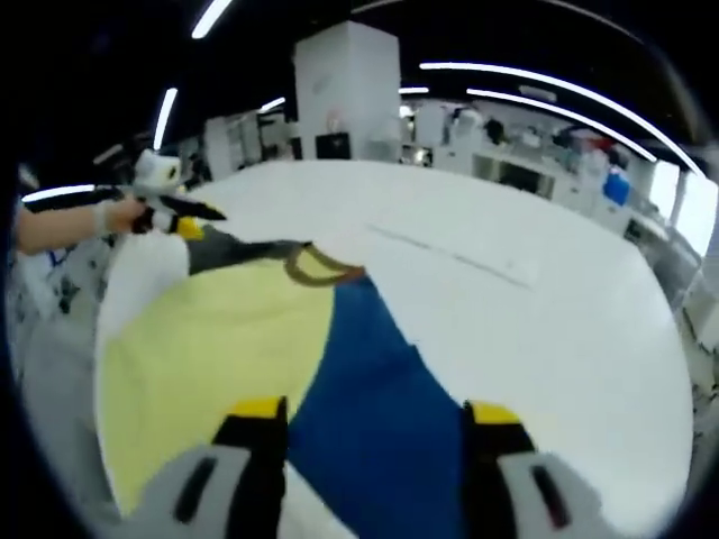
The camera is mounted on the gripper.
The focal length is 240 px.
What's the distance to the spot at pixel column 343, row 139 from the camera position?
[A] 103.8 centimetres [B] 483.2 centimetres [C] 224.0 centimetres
C
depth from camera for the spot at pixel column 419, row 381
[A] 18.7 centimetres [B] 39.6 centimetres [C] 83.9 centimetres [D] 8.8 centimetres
A
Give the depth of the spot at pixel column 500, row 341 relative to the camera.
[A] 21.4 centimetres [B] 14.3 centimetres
A
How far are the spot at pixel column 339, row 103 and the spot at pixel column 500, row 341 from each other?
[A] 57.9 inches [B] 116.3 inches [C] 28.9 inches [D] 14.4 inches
B
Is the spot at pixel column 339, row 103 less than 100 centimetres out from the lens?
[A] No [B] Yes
A
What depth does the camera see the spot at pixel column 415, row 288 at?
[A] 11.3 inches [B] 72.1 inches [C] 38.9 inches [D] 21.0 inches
A
